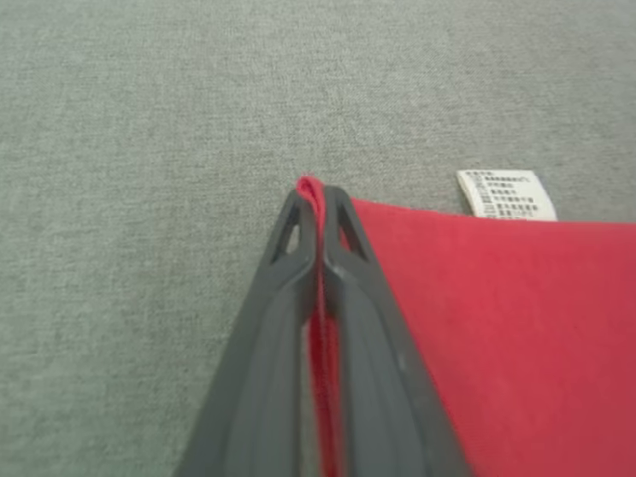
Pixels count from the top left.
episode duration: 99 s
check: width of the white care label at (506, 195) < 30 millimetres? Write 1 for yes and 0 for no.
1

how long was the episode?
The episode lasted 99 s.

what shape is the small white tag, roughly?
Roughly rectangular

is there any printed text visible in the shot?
Yes, on the tag

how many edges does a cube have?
A cube has 12 edges.

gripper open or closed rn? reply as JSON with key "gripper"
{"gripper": "closed"}

